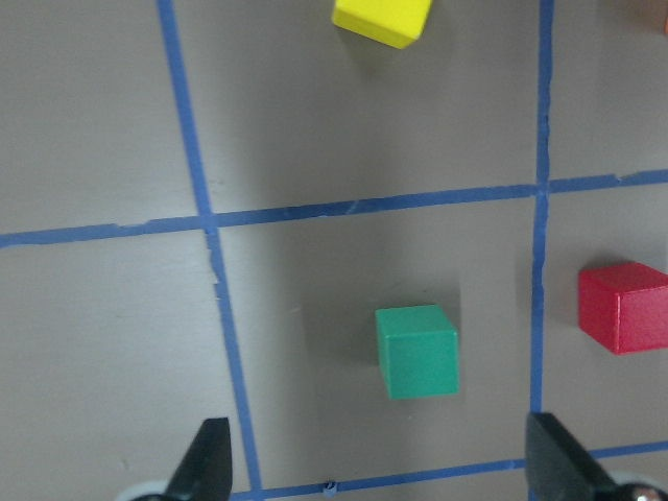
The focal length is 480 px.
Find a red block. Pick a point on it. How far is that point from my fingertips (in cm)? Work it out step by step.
Where the fingertips would meet: at (374, 426), depth ≈ 16.0 cm
Red block: at (623, 307), depth ≈ 32.9 cm
Forward = object depth - fingertip depth = 32.9 - 16.0 = 16.9 cm
Right of the fingertips ≈ 18.3 cm
Down from the fingertips ≈ -2.0 cm
Straight-line distance = √(forward² + right² + down²) = √(16.9² + 18.3² + (-2.0)²) = 25.0 cm
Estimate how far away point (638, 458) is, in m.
0.43
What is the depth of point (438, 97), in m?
0.33
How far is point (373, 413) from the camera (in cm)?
39.5
